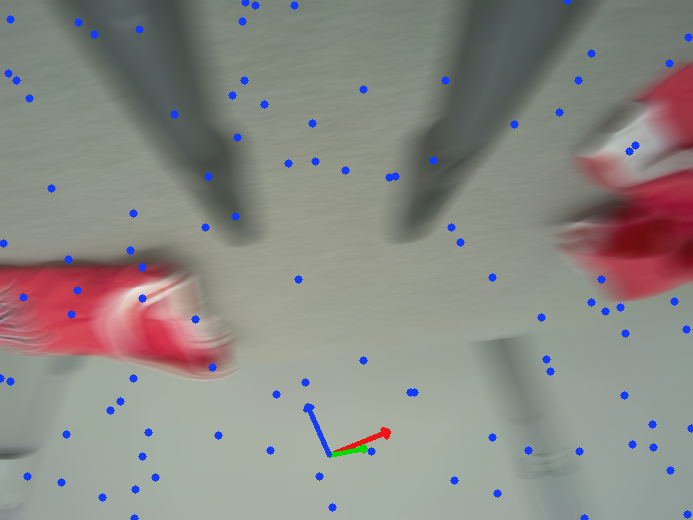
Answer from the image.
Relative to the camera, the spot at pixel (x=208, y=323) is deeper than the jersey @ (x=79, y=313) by seventy-one millimetres.
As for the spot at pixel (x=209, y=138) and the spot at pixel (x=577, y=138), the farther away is the spot at pixel (x=577, y=138).
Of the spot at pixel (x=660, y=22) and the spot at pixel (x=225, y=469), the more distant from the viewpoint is the spot at pixel (x=225, y=469).
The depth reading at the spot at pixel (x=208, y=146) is seventy-four millimetres.
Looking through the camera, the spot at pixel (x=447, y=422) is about six hundred sixty-nine millimetres away.
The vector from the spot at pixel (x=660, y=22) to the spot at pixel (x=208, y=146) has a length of two hundred sixteen millimetres.
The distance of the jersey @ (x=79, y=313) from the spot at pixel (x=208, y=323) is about one hundred five millimetres.
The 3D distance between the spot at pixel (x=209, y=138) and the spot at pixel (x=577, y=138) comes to two hundred eleven millimetres.
